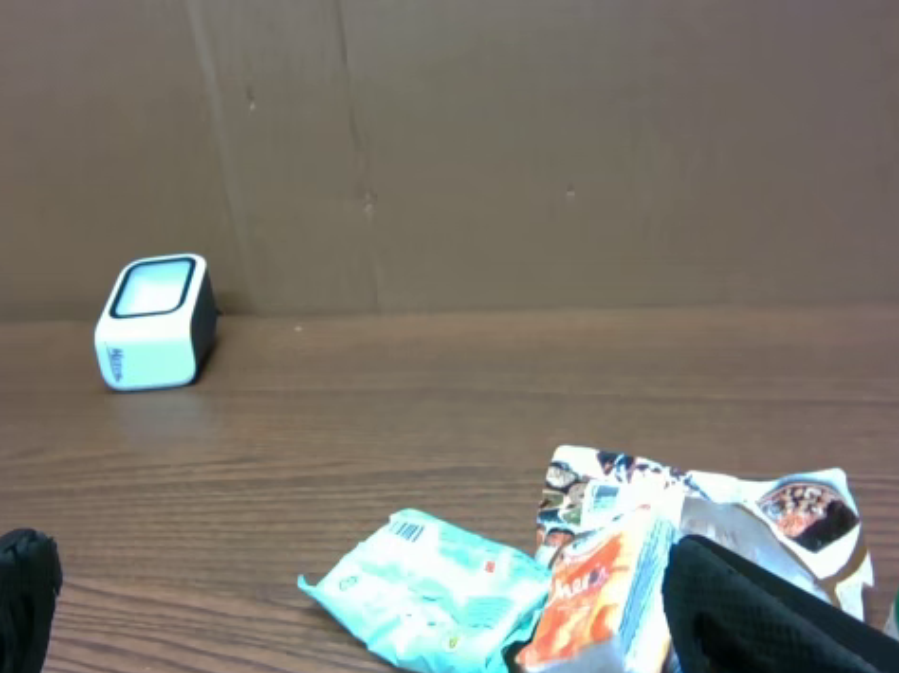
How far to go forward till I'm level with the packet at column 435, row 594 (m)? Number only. 0.141
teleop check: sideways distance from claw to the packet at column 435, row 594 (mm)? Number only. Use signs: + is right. 29
